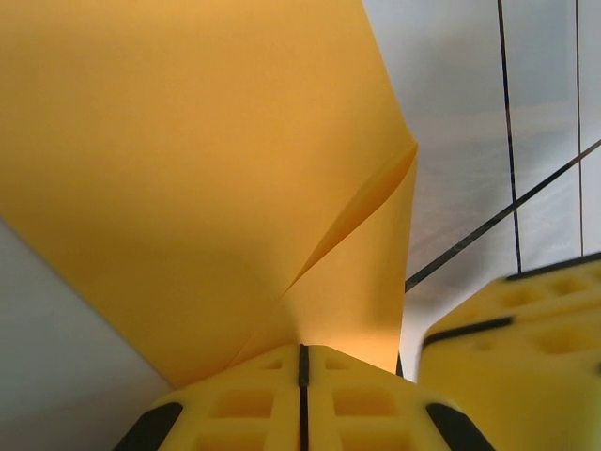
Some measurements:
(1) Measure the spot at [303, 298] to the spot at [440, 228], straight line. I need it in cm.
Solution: roughly 6.7 centimetres
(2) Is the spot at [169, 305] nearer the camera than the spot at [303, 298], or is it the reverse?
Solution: the spot at [169, 305]
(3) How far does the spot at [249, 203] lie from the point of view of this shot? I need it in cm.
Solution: roughly 8.4 centimetres
